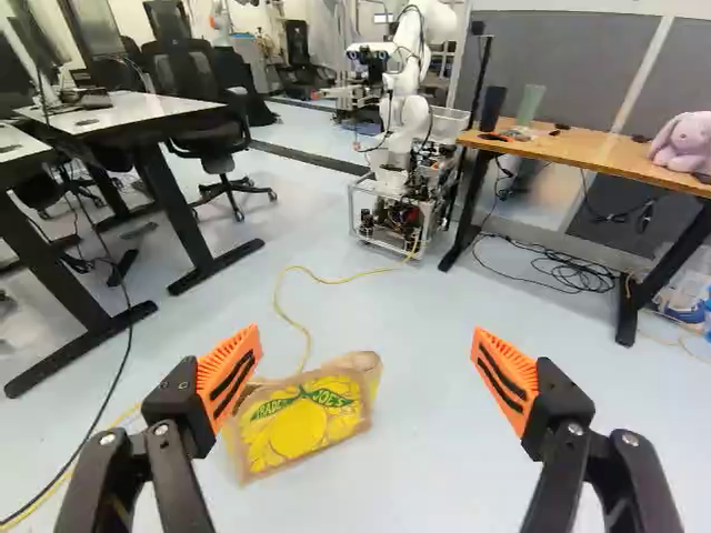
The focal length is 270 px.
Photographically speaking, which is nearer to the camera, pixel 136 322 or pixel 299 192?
pixel 136 322

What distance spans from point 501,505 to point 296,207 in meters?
2.10

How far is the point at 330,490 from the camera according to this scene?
79.2 cm

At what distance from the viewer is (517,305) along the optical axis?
1.33 m

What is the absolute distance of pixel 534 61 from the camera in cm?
124.1

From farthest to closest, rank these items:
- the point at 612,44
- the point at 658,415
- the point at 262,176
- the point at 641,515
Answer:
the point at 262,176
the point at 612,44
the point at 658,415
the point at 641,515

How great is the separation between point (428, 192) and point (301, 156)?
2298 mm

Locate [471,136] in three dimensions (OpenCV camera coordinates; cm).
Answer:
(45.3, -61.4, 114.0)

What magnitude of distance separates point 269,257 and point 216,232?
55.1 centimetres

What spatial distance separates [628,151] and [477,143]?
0.56 meters

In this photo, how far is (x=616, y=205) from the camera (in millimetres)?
1376

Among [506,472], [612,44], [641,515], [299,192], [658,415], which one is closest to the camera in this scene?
[641,515]

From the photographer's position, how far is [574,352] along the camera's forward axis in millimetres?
1135

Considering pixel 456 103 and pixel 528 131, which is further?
pixel 456 103

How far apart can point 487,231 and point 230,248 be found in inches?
68.11

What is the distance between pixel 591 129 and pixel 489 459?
1.52 m

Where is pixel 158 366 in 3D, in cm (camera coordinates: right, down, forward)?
(-85.9, 36.5, 108.6)

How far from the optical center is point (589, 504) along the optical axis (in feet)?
2.47

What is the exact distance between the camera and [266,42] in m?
5.96

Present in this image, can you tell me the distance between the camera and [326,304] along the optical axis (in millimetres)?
1347

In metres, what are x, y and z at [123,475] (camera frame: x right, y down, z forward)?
(-0.094, 0.076, 0.099)

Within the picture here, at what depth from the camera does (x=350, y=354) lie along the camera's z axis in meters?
0.81

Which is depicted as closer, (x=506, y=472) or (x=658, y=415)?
(x=506, y=472)
